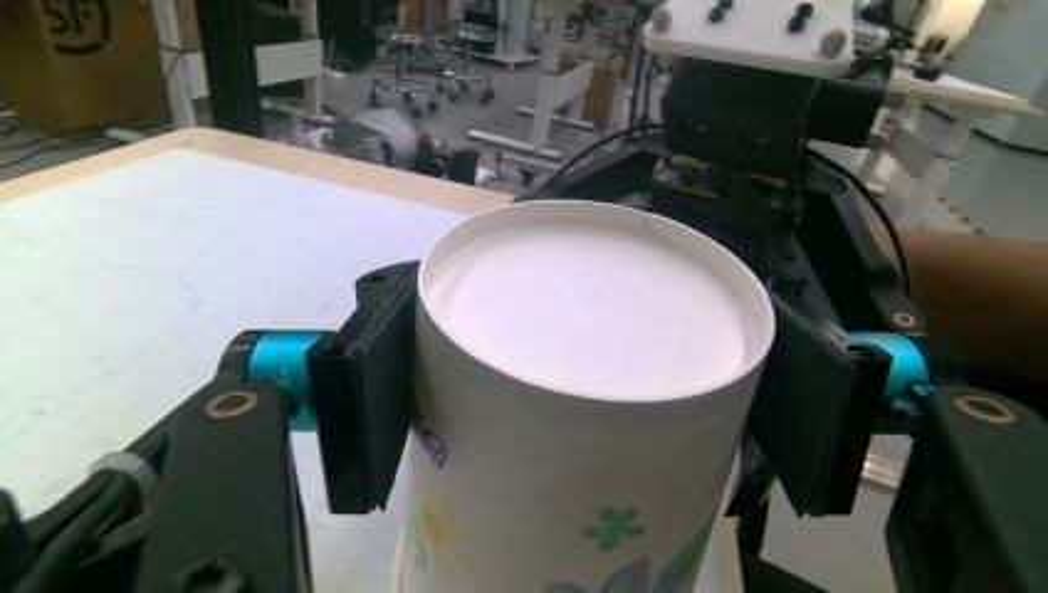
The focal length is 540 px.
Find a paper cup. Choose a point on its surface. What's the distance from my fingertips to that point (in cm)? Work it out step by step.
Where the fingertips would meet: at (570, 331), depth ≈ 11.4 cm
Paper cup: at (599, 324), depth ≈ 8.5 cm
Ahead = object depth - fingertip depth = 8.5 - 11.4 = -2.9 cm
Right of the fingertips ≈ 0.2 cm
Down from the fingertips ≈ -0.3 cm
Distance = √(ahead² + right² + down²) = √((-2.9)² + 0.2² + (-0.3)²) = 2.9 cm
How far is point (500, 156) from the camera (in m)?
2.466
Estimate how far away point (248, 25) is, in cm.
116.4
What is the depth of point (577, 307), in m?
0.088
